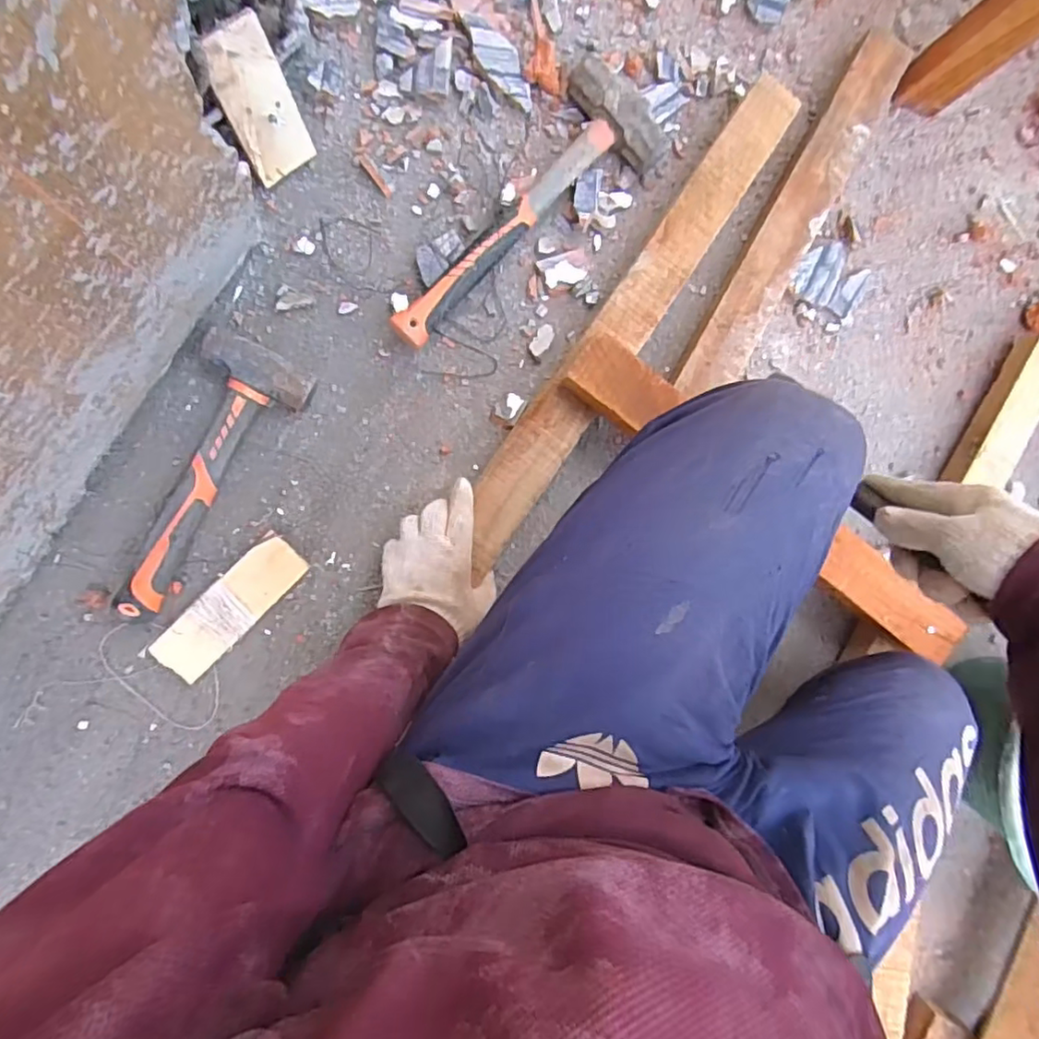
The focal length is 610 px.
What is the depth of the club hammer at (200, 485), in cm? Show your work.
Opposite edges: (265, 347), (129, 619)
True size across the view ≈ 28.7 cm
Size in the image = √((265 - 129)² + (619 - 347)²) = 304 px
Depth = focal length · true size / size in the image = 610 · 28.7 / 304 = 57.6 cm
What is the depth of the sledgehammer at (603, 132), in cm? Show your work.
Opposite edges: (615, 73), (415, 347)
True size across the view ≈ 34.4 cm
Size in the image = √((615 - 415)² + (347 - 73)²) = 339 px
Depth = focal length · true size / size in the image = 610 · 34.4 / 339 = 61.9 cm
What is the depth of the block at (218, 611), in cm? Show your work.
Opposite edges: (168, 669), (291, 547)
True size across the view ≈ 17.1 cm
Size in the image = √((291 - 168)² + (669 - 547)²) = 173 px
Depth = focal length · true size / size in the image = 610 · 17.1 / 173 = 60.3 cm
